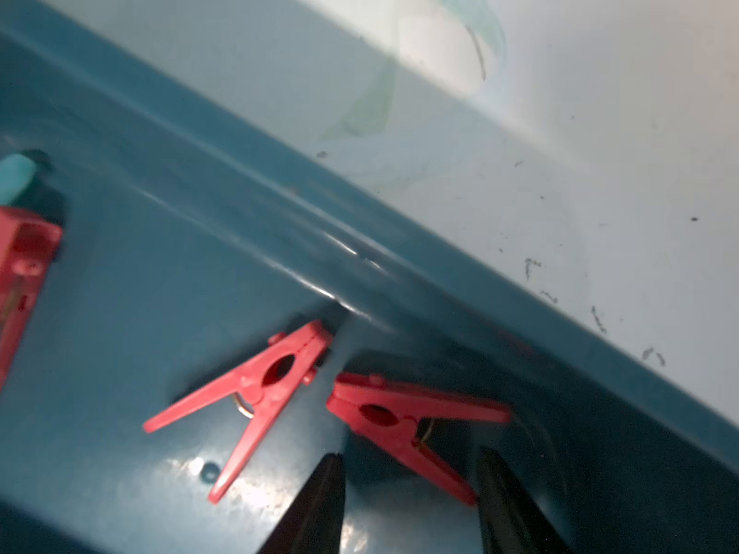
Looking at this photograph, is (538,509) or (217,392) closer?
(538,509)

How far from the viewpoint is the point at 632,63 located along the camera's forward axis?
10.9cm

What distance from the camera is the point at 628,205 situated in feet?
0.349

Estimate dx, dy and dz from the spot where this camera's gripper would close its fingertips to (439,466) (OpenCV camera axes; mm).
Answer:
(11, 3, 2)

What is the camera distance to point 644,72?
108 mm

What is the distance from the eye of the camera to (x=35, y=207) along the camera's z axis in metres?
0.110

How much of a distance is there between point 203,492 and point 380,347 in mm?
71

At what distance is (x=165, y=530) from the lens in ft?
0.344

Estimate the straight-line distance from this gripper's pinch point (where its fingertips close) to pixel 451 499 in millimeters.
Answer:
26

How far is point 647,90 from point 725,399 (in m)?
0.113

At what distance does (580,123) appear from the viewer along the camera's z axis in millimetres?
109

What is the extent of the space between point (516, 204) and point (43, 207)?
0.154 m

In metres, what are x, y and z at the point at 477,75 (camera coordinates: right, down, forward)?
(0.040, -0.068, 0.111)

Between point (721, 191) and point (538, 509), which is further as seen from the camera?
point (721, 191)

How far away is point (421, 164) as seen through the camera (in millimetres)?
110

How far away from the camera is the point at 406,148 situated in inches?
4.35

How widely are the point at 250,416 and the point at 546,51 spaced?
0.158m

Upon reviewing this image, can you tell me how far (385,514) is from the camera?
10.2 cm

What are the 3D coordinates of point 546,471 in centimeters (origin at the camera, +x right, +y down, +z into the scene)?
(6.1, 6.2, 9.9)

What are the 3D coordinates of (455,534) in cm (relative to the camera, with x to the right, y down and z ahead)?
(3.0, 8.2, 10.1)

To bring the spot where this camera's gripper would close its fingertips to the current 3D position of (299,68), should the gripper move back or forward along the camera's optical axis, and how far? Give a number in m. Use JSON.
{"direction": "forward", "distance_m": 0.020}

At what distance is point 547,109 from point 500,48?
27mm

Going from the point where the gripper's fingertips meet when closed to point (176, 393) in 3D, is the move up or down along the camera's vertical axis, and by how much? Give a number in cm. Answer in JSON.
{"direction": "up", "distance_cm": 1.8}

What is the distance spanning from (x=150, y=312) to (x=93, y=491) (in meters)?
0.055
